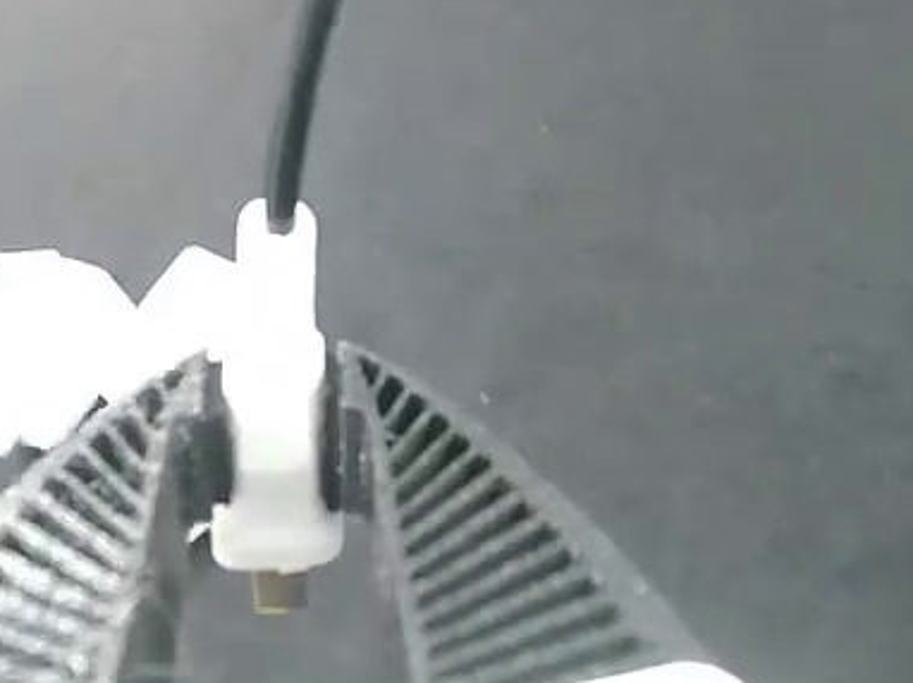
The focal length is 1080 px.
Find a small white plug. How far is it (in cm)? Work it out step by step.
Position in the image: (278, 528)
Edge pixels: (277, 235), (277, 571)
Size in the image = 571 − 235 = 336 px
True size ≈ 3.9 cm
Depth = focal length × true size / size in the image = 1080 × 3.9 / 336 = 12.5 cm
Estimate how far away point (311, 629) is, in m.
0.24
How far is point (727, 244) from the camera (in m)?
0.26
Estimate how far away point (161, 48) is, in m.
0.44
